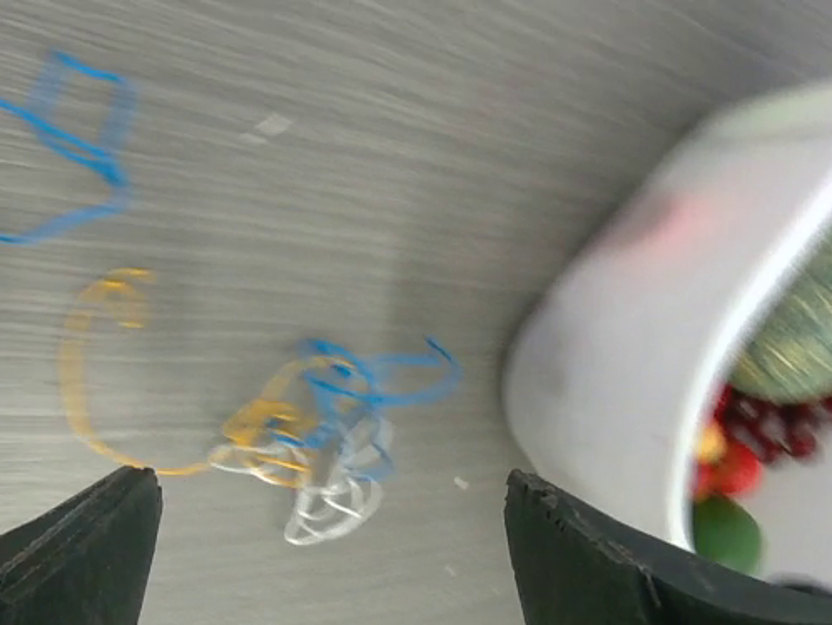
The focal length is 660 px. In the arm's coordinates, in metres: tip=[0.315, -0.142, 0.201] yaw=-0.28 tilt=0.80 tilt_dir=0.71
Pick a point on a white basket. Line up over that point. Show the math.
White basket: pixel (617, 368)
Where the gripper would land: (140, 363)
Offset right in the image ≈ 0.203 m
Offset up in the image ≈ -0.005 m
Image right, in the arm's axes = (cos(yaw), sin(yaw)) = (cos(-0.28), sin(-0.28)) = (0.961, -0.276)
Image up, in the arm's axes = (-sin(yaw), cos(yaw)) = (0.276, 0.961)
Move = offset right × image right + offset up × image up = 0.203 × (0.961, -0.276) + (-0.005) × (0.276, 0.961) = (0.194, -0.061) m
Target = tip + move = (0.315, -0.142) + (0.194, -0.061) = (0.509, -0.203) m
Length of the move = √(0.194² + (-0.061)²) = 0.203 m
Lined up before moving (within 0.02 m)? 0.203 ≥ 0.02, so no
